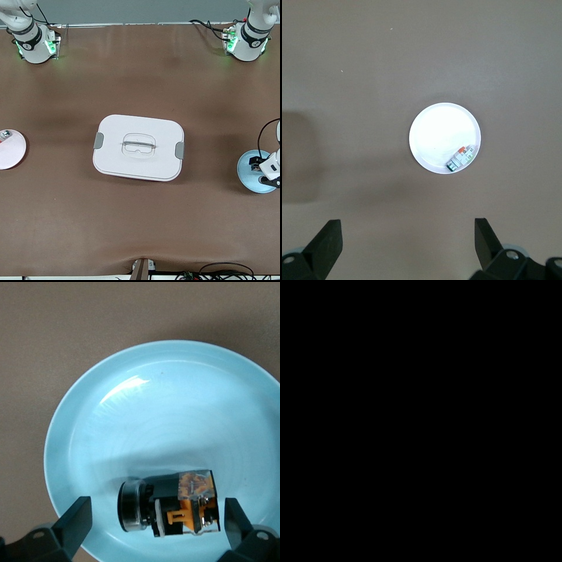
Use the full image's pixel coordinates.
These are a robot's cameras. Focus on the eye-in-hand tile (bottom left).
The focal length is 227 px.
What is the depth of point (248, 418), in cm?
15.6
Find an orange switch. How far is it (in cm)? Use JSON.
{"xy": [170, 509], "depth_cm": 14.2}
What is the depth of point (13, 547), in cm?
10.3
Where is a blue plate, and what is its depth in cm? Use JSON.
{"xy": [176, 398], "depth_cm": 15.7}
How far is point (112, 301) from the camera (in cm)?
14.8
